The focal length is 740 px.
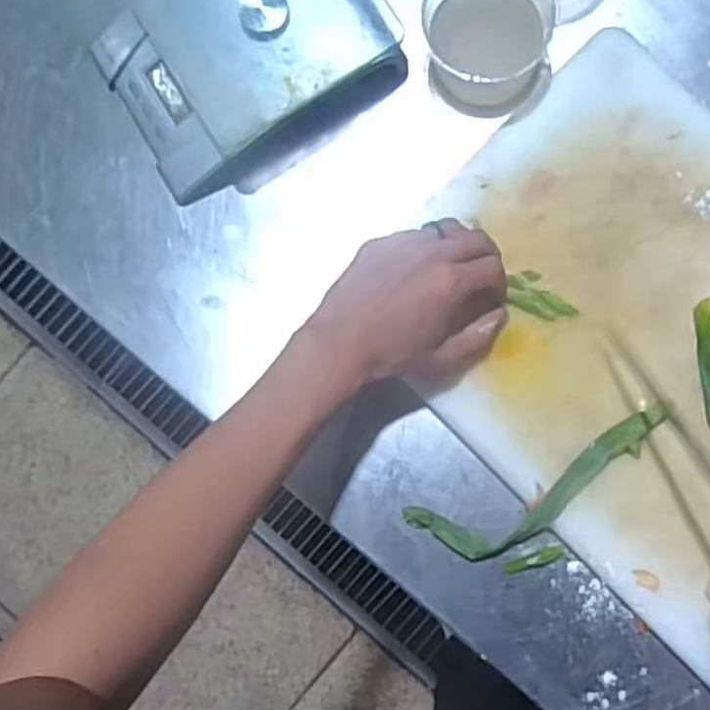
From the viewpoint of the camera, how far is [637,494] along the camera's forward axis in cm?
49.9

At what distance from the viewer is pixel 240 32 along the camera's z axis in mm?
541

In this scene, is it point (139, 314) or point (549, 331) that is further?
point (139, 314)

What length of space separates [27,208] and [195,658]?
1015 millimetres

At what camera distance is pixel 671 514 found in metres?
0.49

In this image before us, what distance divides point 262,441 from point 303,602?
1022 mm

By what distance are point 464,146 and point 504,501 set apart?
0.892ft

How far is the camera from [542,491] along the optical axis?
1.654 ft

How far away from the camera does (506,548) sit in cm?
51.0

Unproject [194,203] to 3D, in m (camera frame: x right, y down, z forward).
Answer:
(-0.116, -0.111, 0.579)

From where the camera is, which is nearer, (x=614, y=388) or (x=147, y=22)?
(x=614, y=388)

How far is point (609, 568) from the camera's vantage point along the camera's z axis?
1.632 feet

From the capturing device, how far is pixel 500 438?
1.694ft

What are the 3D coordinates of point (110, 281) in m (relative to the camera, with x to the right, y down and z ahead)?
(-0.177, -0.053, 0.578)

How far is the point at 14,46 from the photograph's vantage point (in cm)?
61.0

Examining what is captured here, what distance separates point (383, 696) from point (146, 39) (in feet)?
3.71

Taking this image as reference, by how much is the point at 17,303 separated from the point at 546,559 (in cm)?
126.5

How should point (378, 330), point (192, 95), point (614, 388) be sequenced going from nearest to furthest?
1. point (378, 330)
2. point (614, 388)
3. point (192, 95)

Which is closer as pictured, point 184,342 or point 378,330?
point 378,330

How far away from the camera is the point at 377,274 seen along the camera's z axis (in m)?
0.46

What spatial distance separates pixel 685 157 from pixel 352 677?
1.10m

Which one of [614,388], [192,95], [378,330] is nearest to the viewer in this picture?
[378,330]

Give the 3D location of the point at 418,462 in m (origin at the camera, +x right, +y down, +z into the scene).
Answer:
(0.047, 0.078, 0.532)
